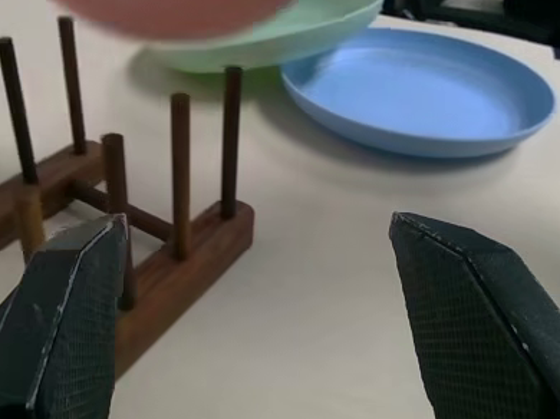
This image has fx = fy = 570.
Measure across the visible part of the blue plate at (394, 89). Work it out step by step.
True size ≈ 18.2 cm
Opposite edges: (283, 67), (549, 120)
Size in pixels = √((549 - 283)² + (120 - 67)²) = 271 px
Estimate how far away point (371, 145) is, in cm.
36.4
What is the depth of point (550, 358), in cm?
6.2
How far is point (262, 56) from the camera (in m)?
0.40
